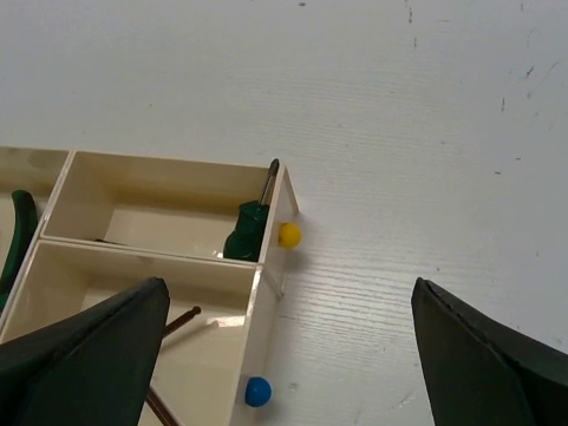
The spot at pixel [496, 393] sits 8 cm from the camera.
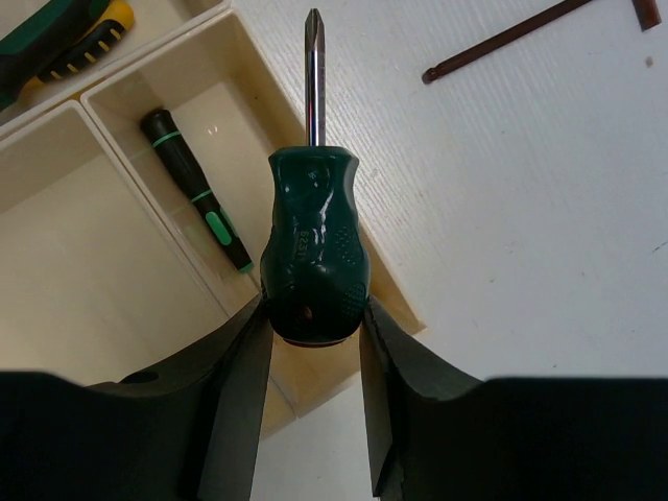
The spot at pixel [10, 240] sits 23 cm from the camera.
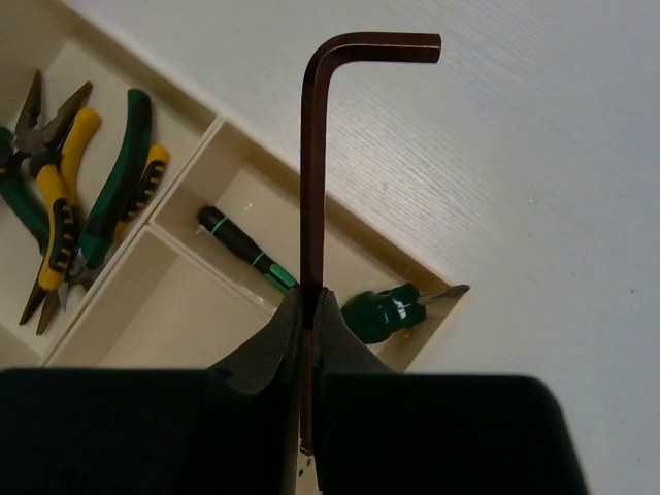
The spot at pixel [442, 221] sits 29 cm from the camera.
